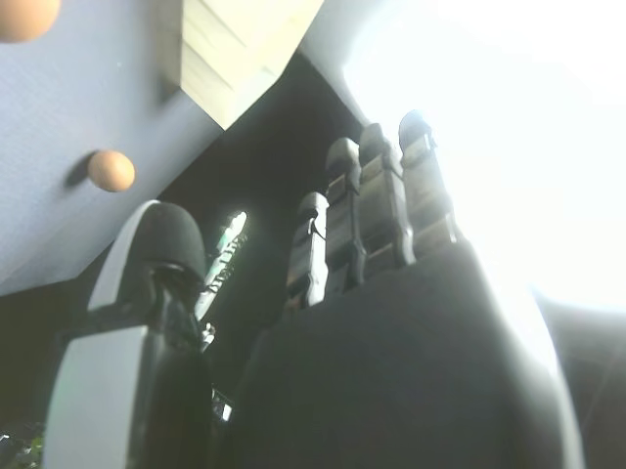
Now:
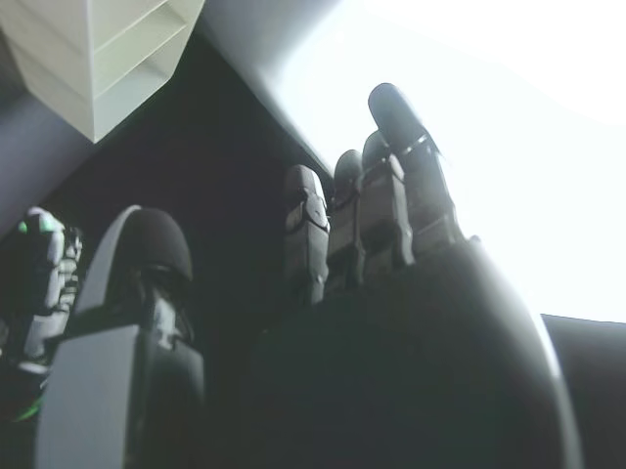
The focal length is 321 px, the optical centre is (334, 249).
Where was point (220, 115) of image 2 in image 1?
[306, 117]
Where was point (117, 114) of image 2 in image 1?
[240, 108]
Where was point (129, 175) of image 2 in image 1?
[228, 172]
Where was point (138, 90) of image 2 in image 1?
[255, 88]
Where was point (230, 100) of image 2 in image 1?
[315, 103]
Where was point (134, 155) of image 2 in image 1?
[232, 155]
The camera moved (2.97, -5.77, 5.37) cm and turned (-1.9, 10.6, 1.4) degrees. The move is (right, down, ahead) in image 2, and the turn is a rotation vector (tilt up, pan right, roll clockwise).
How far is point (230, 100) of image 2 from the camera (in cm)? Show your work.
Match in image 1: (315, 103)
Lens distortion: small
Corrected for the turn = (315, 103) rotated by (1.9, -10.6, -1.4) degrees = (249, 87)
Shift in x = 249 - 230 = 19 px
Pixels from centre = 249 - 334 = -85 px
Depth = (focal length * move right - pixels from centre * move ahead) / shift = (321 * 2.97 - (-85) * 5.37) / 19 = (953.37 - (-456.45)) / 19 = 1409.82 / 19 = 74.2 cm
